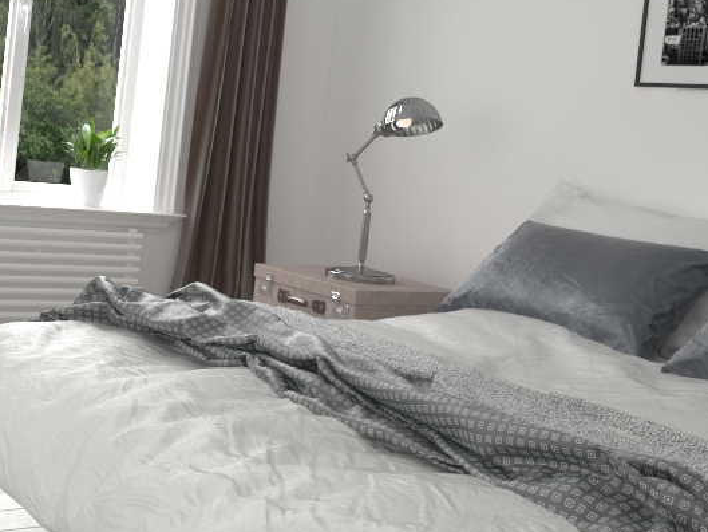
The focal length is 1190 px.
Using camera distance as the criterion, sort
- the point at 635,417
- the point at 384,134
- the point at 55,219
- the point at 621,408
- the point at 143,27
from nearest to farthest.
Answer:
the point at 635,417
the point at 621,408
the point at 384,134
the point at 55,219
the point at 143,27

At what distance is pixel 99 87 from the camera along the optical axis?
17.1 feet

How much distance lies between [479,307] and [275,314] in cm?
97

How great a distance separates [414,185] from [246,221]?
30.0 inches

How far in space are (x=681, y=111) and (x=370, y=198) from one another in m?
1.18

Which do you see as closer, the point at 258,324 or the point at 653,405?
the point at 653,405

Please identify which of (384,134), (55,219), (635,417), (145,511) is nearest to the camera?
(145,511)

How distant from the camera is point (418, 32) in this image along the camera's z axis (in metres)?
5.03

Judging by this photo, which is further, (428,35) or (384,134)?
(428,35)

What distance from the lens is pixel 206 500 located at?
1928mm

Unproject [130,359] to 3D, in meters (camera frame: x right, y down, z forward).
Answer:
(-0.51, 0.21, 2.70)

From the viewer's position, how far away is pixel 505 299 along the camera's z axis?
3.65 metres

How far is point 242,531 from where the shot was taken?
1800mm

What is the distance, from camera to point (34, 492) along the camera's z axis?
2.28 metres

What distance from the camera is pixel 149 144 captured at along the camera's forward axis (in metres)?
5.14

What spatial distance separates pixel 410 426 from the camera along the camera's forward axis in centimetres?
226

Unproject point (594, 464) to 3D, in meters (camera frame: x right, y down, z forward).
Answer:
(0.36, 0.30, 1.85)

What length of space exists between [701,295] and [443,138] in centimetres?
171

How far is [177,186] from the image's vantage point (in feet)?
16.7

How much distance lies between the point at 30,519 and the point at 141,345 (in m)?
0.62

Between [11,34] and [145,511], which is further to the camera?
[11,34]

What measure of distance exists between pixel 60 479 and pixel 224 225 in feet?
9.84

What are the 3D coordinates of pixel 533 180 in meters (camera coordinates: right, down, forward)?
(0.68, -0.33, 4.50)
